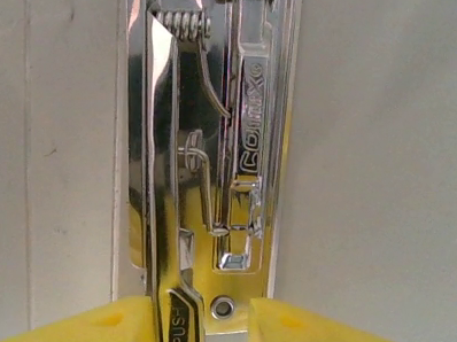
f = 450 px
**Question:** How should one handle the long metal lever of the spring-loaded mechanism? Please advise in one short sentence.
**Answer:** Press it slowly and keep it under control, as the spring may cause it to snap back.

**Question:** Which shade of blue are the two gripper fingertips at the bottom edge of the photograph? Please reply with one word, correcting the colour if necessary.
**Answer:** Yellow

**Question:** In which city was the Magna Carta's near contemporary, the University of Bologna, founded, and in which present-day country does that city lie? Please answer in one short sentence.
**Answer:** The University of Bologna was founded in Bologna, which lies in present-day Italy.

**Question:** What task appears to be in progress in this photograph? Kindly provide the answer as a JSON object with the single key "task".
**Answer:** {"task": "positioning a gripper at the lever of a metal clip mechanism"}

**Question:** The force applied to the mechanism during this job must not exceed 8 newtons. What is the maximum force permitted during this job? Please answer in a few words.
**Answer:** 8 newtons

**Question:** Is moving up or moving down in the wrist cam view what aims the gripper at the lever near 175,251?
**Answer:** up

